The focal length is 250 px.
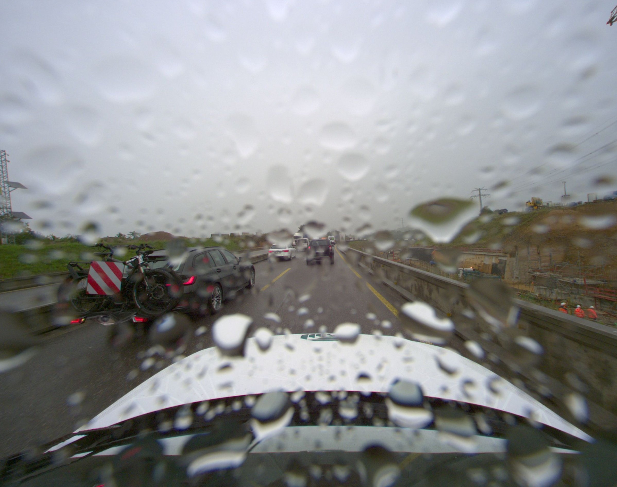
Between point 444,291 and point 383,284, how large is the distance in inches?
156

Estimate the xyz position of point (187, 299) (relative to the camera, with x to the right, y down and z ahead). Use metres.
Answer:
(-1.98, 0.90, 4.21)

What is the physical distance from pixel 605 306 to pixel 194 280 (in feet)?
151

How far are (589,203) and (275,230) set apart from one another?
73.0m

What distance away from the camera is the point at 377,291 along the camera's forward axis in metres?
7.09

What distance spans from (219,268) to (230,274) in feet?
1.75

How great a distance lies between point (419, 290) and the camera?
17.4ft

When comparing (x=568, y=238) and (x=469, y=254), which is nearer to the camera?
(x=568, y=238)

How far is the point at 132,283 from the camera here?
387 cm

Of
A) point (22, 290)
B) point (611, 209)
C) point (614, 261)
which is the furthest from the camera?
point (611, 209)

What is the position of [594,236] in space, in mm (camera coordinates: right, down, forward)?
(56292, -1446, 47003)

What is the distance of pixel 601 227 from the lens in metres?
47.5

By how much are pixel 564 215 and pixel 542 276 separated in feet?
82.0

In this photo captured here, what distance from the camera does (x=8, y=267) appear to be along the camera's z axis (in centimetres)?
332

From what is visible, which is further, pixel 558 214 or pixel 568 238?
pixel 558 214

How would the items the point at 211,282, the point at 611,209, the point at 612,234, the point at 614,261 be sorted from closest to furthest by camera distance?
the point at 211,282, the point at 614,261, the point at 612,234, the point at 611,209

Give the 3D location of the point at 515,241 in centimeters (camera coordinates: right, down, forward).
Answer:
(4738, -47, 5529)

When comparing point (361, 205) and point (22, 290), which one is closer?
point (22, 290)

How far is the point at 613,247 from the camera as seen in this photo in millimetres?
43351

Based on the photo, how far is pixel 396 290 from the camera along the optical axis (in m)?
6.94

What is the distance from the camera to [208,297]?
15.9 feet

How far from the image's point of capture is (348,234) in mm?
52358

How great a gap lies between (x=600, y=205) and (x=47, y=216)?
8195 cm
